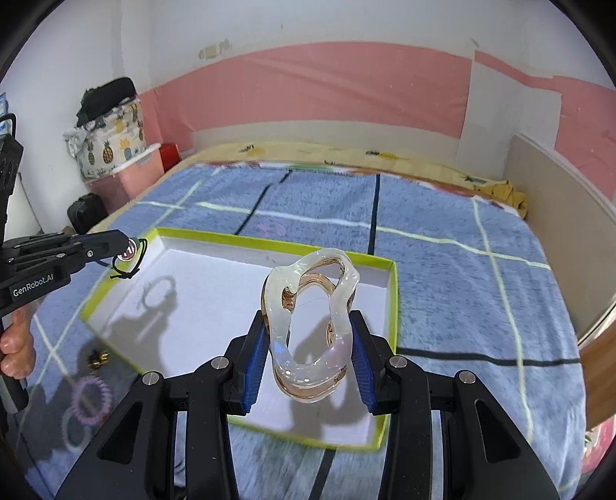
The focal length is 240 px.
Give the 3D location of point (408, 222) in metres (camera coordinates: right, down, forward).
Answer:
(0.134, -0.048, 0.290)

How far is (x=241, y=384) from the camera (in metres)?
0.066

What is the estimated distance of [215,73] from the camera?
106.3cm

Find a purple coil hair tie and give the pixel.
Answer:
(90, 396)

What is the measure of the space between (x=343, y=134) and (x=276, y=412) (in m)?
1.303

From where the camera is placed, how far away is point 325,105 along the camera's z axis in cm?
107.3

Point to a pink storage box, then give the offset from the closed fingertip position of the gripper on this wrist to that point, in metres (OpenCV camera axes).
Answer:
(123, 176), offset (-1.023, -0.490, 0.836)

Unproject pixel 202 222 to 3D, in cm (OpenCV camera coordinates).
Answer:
(-14.7, -5.0, 31.0)

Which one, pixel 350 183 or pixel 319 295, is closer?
pixel 319 295

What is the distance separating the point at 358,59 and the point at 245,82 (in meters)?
0.658

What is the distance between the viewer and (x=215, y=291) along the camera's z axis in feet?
0.708

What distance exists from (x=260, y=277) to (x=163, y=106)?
6.273ft

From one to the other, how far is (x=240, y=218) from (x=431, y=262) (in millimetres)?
246

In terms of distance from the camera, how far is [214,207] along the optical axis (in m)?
0.329

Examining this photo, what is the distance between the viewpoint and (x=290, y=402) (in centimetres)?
14.2

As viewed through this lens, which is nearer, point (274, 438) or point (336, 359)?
point (336, 359)

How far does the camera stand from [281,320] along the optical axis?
4.13 inches

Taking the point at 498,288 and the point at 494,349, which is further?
the point at 498,288

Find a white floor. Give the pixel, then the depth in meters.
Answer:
[218,301], 0.208 meters

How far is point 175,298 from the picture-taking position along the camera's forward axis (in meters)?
0.210
